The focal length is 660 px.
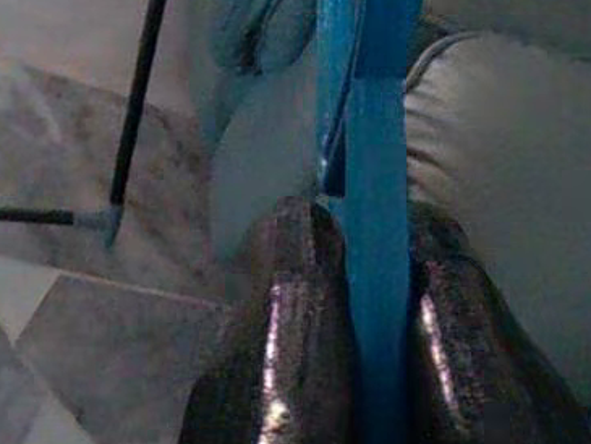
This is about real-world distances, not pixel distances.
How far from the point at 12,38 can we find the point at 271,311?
970 mm

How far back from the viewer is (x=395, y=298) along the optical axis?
0.069 m

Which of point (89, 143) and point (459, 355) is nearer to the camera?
point (459, 355)

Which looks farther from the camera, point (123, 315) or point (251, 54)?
point (123, 315)

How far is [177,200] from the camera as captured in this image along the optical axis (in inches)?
35.86

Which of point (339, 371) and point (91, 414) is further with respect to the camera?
point (91, 414)

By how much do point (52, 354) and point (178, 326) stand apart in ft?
0.499

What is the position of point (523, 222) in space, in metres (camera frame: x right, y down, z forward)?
(0.121, 0.000, 0.344)

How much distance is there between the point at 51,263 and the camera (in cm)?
80.5

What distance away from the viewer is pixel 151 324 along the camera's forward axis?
0.819 metres

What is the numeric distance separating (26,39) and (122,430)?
552 millimetres

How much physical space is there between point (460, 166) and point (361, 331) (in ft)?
0.958

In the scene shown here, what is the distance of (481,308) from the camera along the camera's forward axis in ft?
0.217

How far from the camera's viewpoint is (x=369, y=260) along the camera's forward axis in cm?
7.1

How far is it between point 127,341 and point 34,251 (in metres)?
0.157

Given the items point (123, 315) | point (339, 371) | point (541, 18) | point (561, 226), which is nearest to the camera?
point (339, 371)

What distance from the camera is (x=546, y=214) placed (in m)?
0.348

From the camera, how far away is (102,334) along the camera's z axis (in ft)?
2.594

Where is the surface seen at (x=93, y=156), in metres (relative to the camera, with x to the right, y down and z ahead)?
(-0.272, -0.088, 0.878)

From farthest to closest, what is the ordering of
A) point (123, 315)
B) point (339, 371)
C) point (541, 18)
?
point (123, 315)
point (541, 18)
point (339, 371)

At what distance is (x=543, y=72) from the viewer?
386 mm

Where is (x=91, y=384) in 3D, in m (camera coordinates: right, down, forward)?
(-0.234, 0.186, 0.761)

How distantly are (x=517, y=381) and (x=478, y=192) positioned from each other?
293mm
